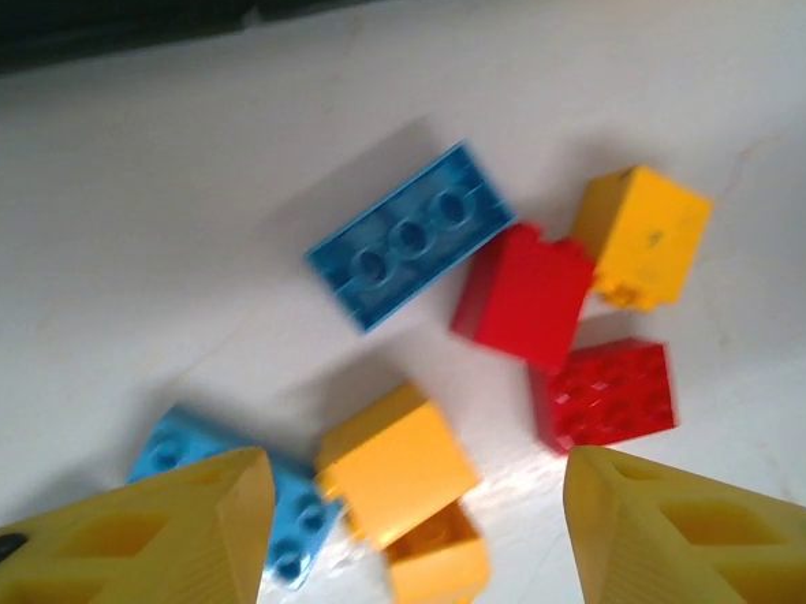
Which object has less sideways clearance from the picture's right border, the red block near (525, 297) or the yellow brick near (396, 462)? the red block
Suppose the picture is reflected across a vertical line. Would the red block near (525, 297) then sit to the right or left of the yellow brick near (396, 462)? left
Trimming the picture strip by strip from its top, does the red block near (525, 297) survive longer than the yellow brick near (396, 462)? no
